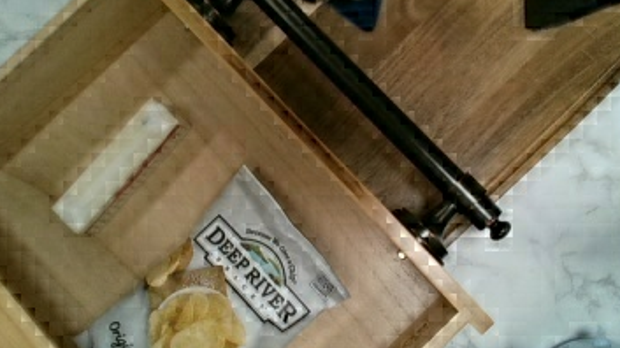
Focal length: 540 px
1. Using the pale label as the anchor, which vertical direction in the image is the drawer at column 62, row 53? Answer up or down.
Up.
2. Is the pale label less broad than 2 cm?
No.
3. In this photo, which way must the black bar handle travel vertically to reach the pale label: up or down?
Down.
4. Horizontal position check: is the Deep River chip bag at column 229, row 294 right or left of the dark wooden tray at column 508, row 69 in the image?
Left.
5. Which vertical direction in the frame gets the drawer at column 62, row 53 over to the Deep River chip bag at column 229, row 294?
Down.
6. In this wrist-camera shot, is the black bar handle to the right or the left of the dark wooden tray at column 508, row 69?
Left.
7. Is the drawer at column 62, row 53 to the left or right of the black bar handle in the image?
Left.
